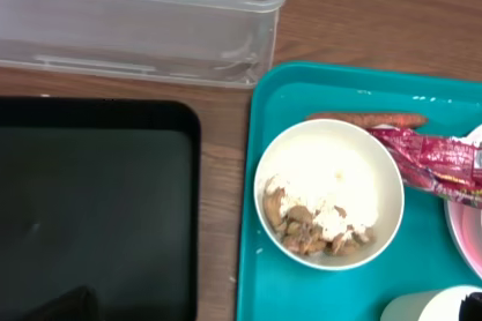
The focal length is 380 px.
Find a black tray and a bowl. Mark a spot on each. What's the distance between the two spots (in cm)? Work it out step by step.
Black tray: pixel (56, 179), depth ≈ 31.1 cm
Bowl: pixel (328, 136), depth ≈ 31.5 cm
Difference in the image plane ≈ 23.0 cm
Depth difference = 31.5 − 31.1 = 0.4 cm
Straight-line distance = √(difference in the image plane² + depth difference²) = √(23.0² + 0.4²) = 23.0 cm
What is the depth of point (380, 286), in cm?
32.3
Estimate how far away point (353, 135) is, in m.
0.311
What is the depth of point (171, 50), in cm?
34.7
